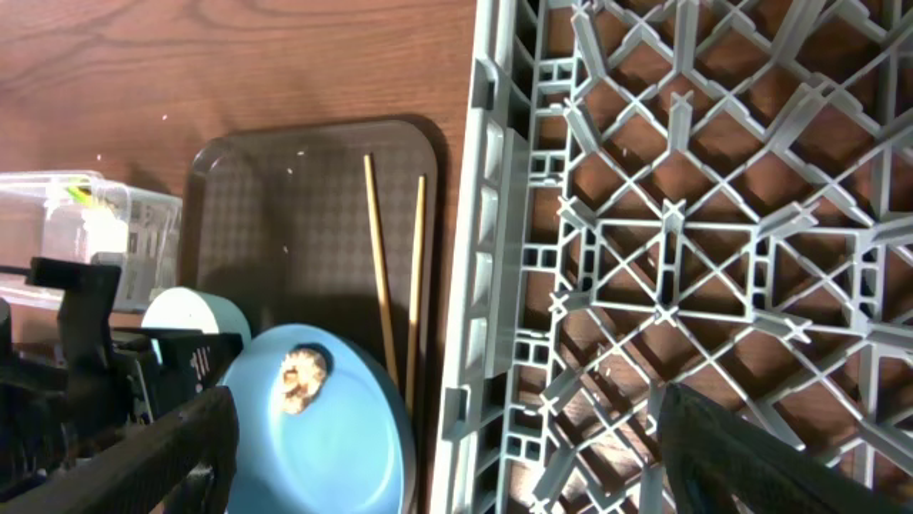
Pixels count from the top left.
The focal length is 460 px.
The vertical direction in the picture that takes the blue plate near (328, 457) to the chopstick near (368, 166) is up.
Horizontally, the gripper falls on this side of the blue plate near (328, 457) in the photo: right
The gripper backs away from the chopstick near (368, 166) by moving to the right.
